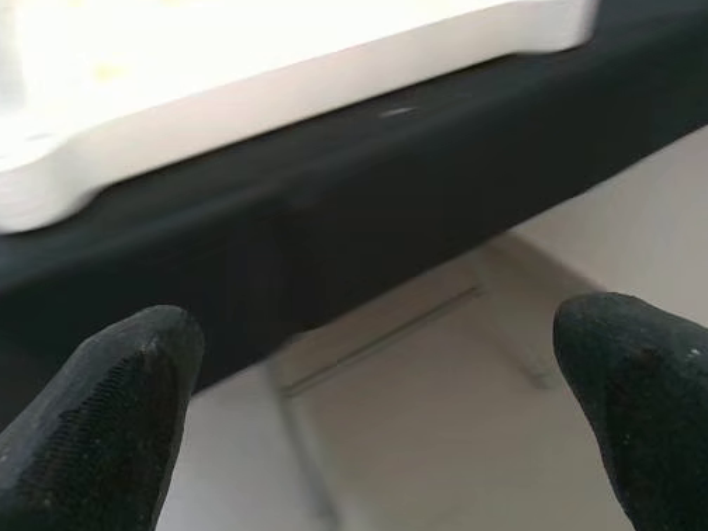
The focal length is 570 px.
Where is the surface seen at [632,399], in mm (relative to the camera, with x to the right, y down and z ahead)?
(38, 18, 80)

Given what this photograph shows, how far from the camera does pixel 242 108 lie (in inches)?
10.71

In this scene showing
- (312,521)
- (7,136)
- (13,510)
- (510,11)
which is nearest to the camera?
(13,510)

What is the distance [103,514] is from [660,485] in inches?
2.68

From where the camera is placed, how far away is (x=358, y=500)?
91.5cm

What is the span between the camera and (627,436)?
0.080 m

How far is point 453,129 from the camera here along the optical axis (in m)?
0.304

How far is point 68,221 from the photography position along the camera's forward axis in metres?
0.245

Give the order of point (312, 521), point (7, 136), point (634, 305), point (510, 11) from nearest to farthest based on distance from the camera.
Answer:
point (634, 305), point (7, 136), point (510, 11), point (312, 521)

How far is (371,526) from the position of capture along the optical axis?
0.886 meters

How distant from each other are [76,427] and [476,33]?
1.019 ft

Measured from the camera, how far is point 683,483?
0.071 meters

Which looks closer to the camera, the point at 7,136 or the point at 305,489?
the point at 7,136

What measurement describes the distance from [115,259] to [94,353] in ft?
0.547

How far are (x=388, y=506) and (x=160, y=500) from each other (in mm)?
899

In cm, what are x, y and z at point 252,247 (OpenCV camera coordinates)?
(-4.6, -0.8, 25.9)

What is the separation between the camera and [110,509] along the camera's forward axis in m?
0.066

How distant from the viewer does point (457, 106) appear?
1.017 ft

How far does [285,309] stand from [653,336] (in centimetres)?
22.0

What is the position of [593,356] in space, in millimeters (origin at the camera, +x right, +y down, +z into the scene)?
(37, 14, 90)

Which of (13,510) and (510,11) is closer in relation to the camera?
(13,510)

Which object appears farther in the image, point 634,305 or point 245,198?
point 245,198

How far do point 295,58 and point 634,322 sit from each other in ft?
0.774
